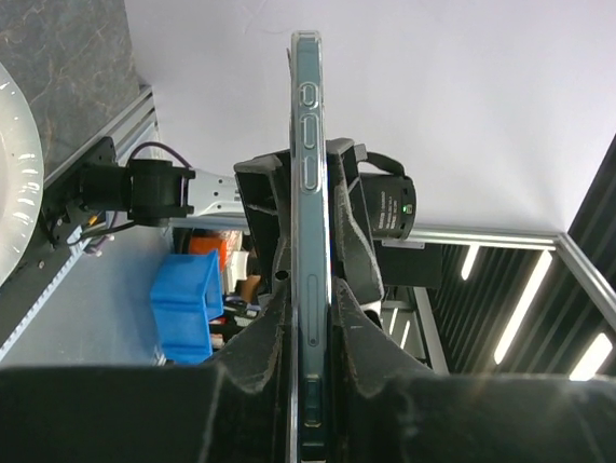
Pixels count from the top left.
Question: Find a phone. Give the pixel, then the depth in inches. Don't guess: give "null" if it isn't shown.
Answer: (308, 180), 4.8 inches

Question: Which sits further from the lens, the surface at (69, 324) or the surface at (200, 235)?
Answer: the surface at (200, 235)

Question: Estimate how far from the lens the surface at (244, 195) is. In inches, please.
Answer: 9.4 inches

